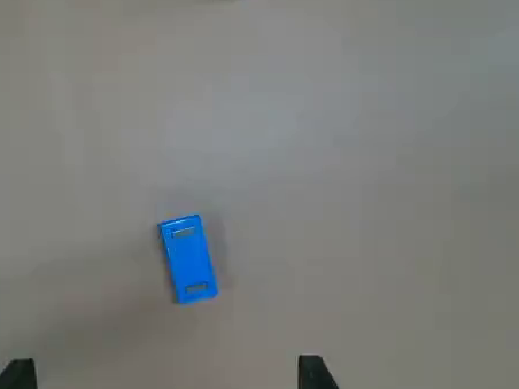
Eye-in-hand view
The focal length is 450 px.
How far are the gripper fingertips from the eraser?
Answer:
approx. 40.8 cm
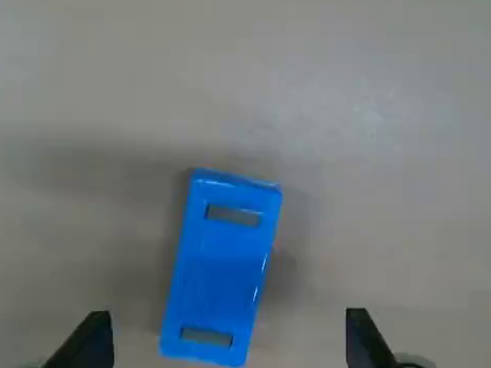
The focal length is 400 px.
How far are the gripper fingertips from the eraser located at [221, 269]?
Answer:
approx. 6.9 cm
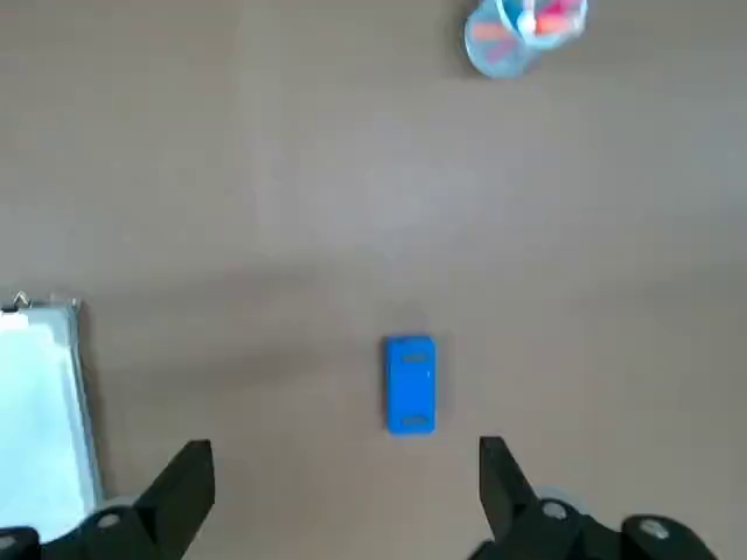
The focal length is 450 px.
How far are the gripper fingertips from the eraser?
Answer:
approx. 34.9 cm
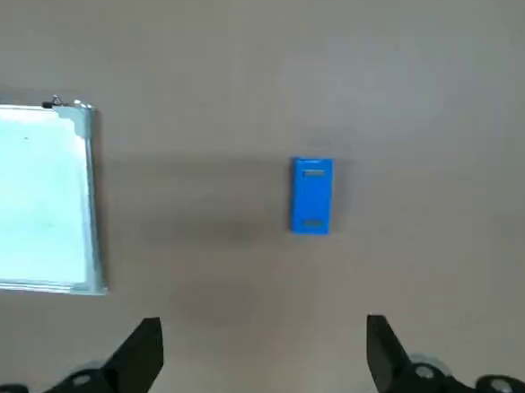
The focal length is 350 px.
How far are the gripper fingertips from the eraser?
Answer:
approx. 33.5 cm
